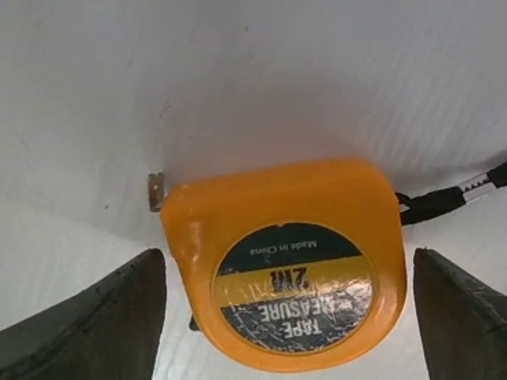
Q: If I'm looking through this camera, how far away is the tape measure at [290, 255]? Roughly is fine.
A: Somewhere near 13 centimeters.
